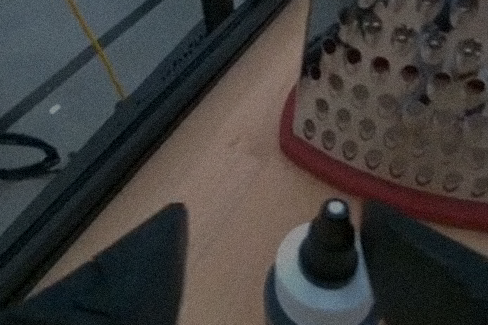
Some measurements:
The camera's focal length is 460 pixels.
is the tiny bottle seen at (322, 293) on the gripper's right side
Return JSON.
{"value": true}
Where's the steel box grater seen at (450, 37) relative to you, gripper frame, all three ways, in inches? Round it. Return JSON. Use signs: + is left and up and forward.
{"left_in": -3, "up_in": 1, "forward_in": 3}
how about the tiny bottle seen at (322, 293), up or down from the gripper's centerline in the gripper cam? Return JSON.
{"value": "down"}
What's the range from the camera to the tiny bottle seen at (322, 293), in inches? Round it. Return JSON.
{"value_in": 5}
